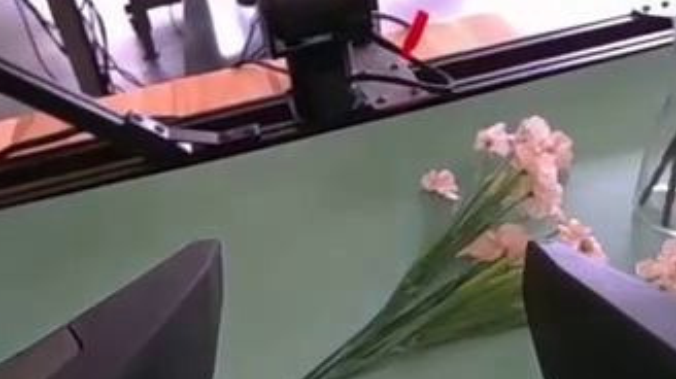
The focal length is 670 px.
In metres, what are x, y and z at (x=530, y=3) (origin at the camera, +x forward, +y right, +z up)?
(2.741, 0.794, 0.770)

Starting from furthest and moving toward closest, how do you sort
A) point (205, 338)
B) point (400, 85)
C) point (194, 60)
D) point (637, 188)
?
point (194, 60) > point (400, 85) > point (637, 188) > point (205, 338)

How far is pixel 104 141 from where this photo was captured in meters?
0.584

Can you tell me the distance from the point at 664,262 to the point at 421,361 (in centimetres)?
15.1

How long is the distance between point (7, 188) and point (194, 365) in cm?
54.9

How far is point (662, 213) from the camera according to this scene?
43.8 centimetres

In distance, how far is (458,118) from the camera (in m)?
0.559

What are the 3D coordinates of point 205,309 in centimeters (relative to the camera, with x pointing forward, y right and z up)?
(9.1, -1.8, -1.6)

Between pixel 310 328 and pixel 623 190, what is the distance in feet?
0.798

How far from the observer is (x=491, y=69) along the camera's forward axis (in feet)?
2.045

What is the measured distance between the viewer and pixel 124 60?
100.80 inches

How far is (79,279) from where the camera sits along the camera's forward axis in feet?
1.556

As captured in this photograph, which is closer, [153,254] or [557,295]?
[557,295]

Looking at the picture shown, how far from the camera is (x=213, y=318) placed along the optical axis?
3.81 inches

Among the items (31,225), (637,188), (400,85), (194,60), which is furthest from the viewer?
(194,60)

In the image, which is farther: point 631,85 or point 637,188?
point 631,85

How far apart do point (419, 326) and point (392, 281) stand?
0.145 feet

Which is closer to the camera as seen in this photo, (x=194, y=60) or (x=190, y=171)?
(x=190, y=171)

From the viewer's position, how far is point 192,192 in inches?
20.72

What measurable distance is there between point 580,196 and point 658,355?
1.402 ft

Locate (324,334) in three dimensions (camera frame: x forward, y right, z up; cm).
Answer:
(40.9, -0.8, -8.7)

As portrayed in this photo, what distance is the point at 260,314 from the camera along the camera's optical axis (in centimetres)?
42.9

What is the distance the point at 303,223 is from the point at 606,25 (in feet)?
1.195
